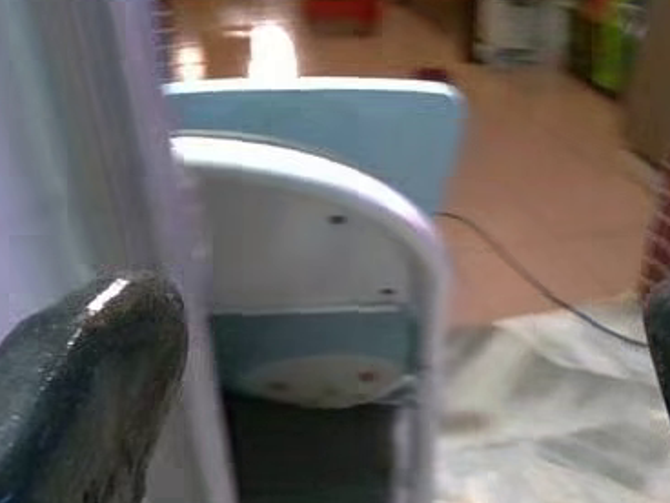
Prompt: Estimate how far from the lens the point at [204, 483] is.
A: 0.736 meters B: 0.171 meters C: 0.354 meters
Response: C

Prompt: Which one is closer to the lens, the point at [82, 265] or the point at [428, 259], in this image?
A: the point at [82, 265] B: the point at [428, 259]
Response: A

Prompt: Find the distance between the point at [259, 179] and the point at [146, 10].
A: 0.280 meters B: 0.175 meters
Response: B

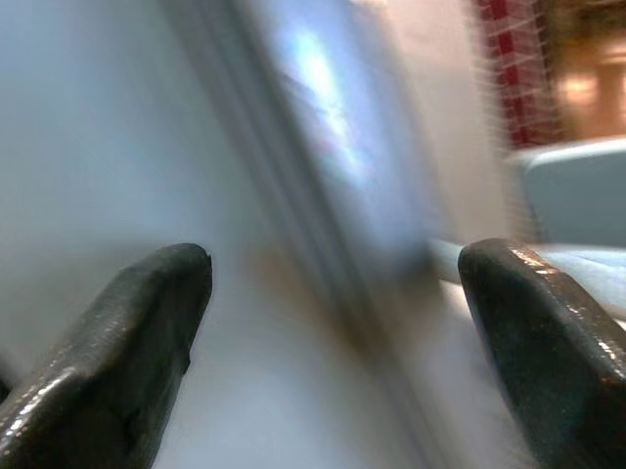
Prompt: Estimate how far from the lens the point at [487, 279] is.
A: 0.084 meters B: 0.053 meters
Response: A

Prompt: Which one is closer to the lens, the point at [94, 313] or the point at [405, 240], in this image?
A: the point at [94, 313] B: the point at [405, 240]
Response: A

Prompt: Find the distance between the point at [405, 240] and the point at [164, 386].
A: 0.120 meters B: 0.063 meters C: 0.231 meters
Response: B

